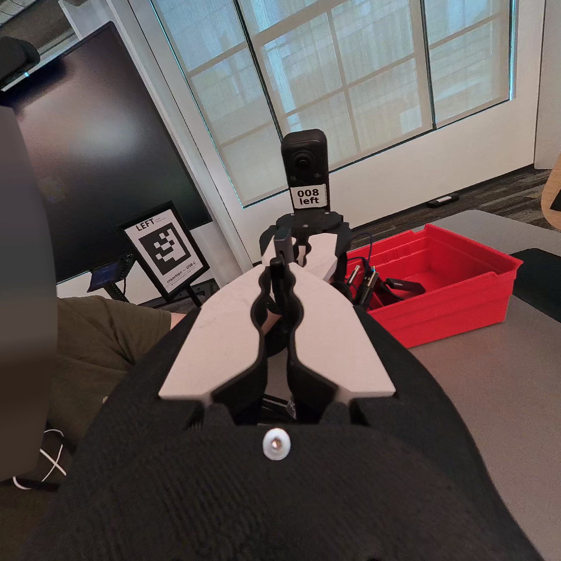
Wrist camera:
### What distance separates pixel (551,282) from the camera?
around 376mm

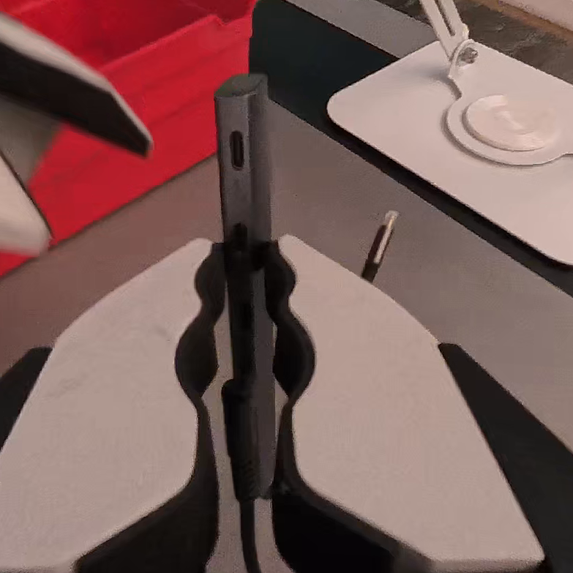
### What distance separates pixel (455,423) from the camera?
around 83mm

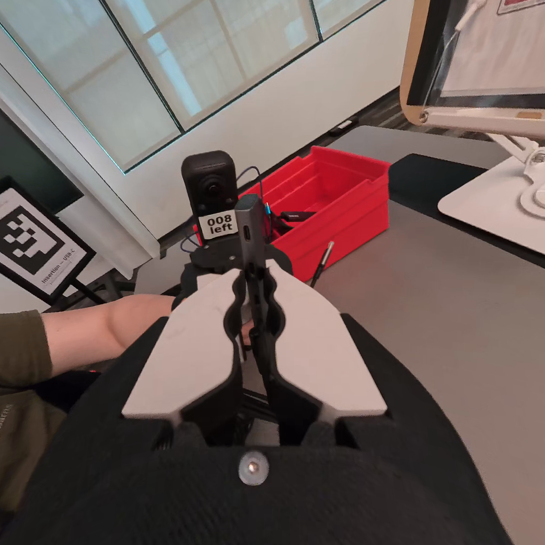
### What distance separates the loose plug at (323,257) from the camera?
around 363mm

